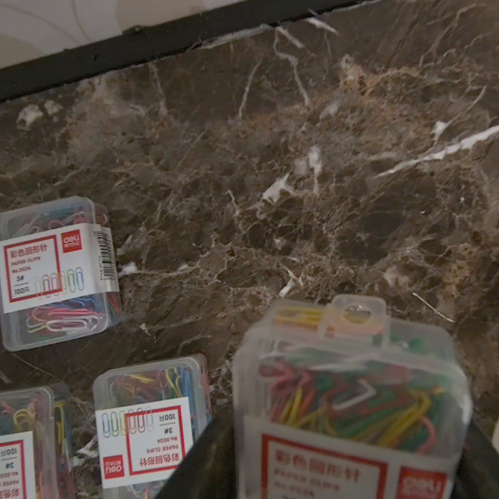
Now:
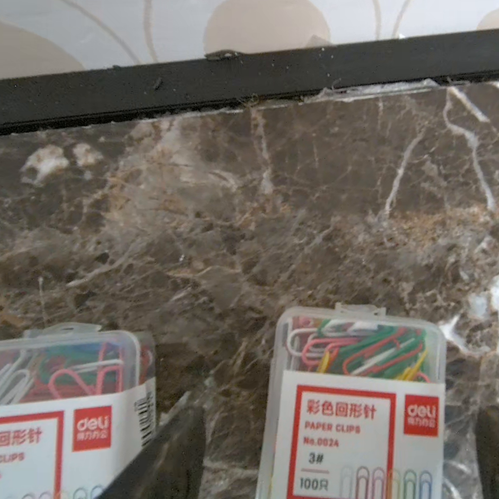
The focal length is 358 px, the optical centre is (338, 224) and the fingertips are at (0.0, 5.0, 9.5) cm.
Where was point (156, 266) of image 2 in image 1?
[103, 167]
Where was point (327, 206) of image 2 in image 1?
[202, 117]
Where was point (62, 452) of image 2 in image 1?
[58, 255]
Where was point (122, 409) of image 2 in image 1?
[86, 231]
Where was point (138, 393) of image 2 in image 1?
[96, 227]
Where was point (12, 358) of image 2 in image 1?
[28, 220]
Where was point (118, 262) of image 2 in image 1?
[81, 168]
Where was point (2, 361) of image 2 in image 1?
[24, 222]
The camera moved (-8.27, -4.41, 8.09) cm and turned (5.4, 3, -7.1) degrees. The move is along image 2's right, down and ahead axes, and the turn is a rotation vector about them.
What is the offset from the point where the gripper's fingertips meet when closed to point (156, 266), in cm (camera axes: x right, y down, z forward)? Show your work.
In image 1: (103, 167)
Lens distortion: small, but non-square pixels can throw off triangulation
Depth: about 12.9 cm
Right of the camera = (x - centre x) * depth / focal length = (156 - 338) * 12.9 / 358 = -6.6 cm
Down from the camera = (y - centre y) * depth / focal length = (266 - 224) * 12.9 / 358 = 1.5 cm
Offset = (right, down, depth) - fingertips = (-6.6, 1.5, 12.9) - (0.0, 5.0, 9.5) = (-6.6, -3.5, 3.4) cm
Between the fingers? no
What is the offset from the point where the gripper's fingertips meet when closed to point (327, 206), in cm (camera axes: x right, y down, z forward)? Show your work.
In image 1: (202, 117)
Lens distortion: small
With the camera's turn undone = (202, 117) rotated by (-5.4, -3, 7.1) degrees = (196, 134)
Disparity in x = 196 - 327 = -131 px
Pixels from centre = 196 - 338 = -142 px
Depth = (focal length * move right - pixels from centre * move ahead) / disparity = (358 * (-8.27) - (-142) * 8.09) / (-131) = (-2960.66 - (-1148.78)) / (-131) = -1811.88 / (-131) = 13.8 cm
Right of the camera = (x - centre x) * depth / focal length = (327 - 338) * 13.8 / 358 = -0.4 cm
Down from the camera = (y - centre y) * depth / focal length = (206 - 224) * 13.8 / 358 = -0.7 cm
Offset = (right, down, depth) - fingertips = (-0.4, -0.7, 13.8) - (0.0, 5.0, 9.5) = (-0.4, -5.7, 4.3) cm
Between the fingers? no
